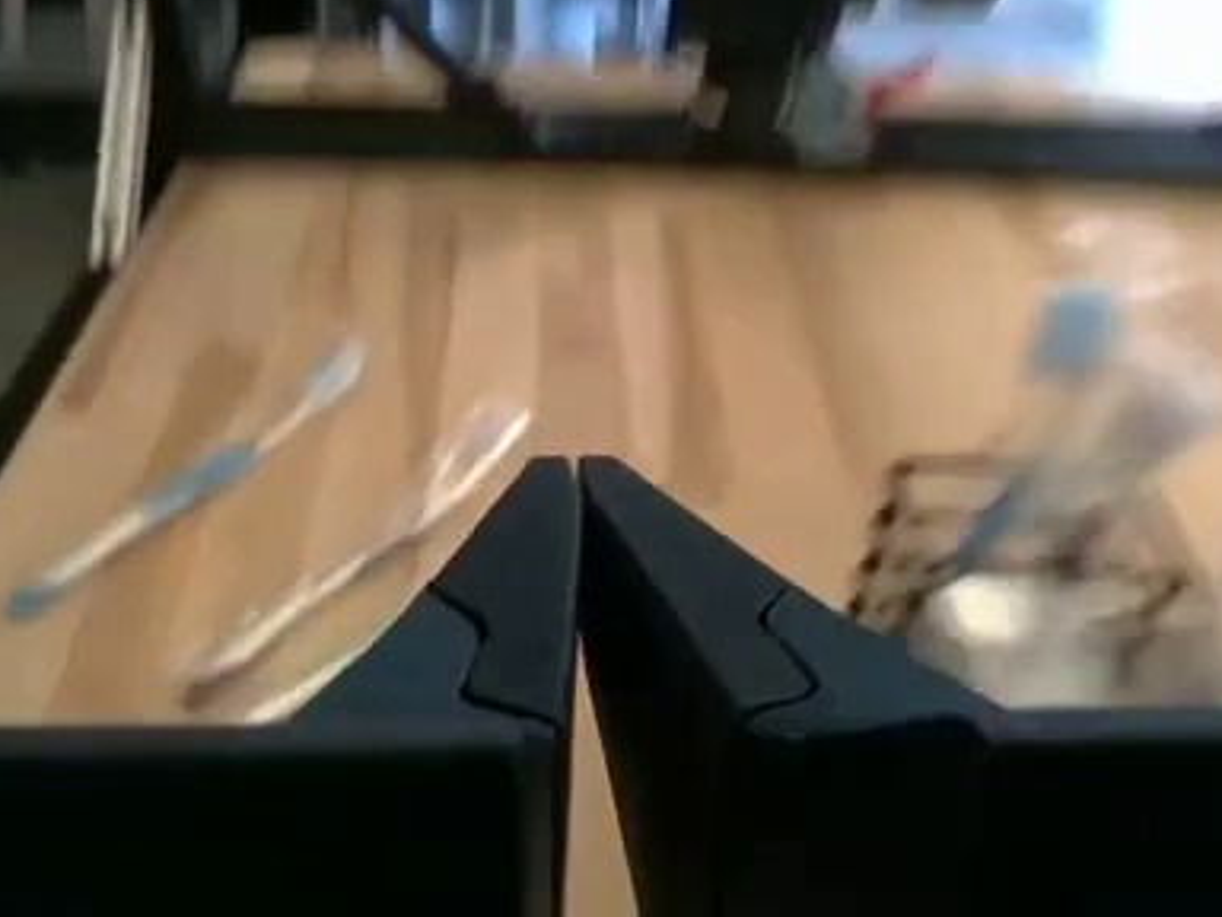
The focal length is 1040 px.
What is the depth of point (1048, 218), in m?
0.61
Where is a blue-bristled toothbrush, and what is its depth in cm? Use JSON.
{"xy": [233, 460], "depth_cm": 44.7}
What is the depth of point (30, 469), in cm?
44.4
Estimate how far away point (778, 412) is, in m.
0.48
